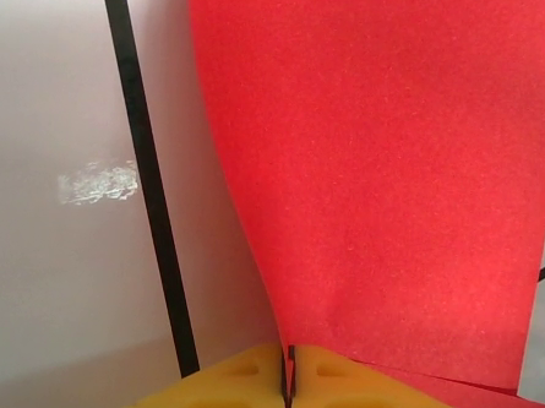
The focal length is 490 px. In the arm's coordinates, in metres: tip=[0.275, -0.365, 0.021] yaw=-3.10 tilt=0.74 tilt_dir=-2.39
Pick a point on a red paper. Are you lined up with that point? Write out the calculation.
Red paper: at (396, 141)
Going straight down, the gripper lands at: (255, 351)
Error right in the picture ≈ 0.037 m
Error up in the picture ≈ 0.047 m
Picture right, in the arm's axes = (cos(yaw), sin(yaw)) = (cos(-3.10), sin(-3.10)) = (-0.999, -0.042)
Picture up, in the arm's axes = (-sin(yaw), cos(yaw)) = (0.042, -0.999)
Move = error right × picture right + error up × picture up = 0.037 × (-0.999, -0.042) + 0.047 × (0.042, -0.999) = (-0.035, -0.049) m
New position = tip + move = (0.275, -0.365) + (-0.035, -0.049) = (0.240, -0.414) m
Length of the move = √((-0.035)² + (-0.049)²) = 0.060 m
Lined up (within 0.02 m)? 0.060 ≥ 0.02, so no
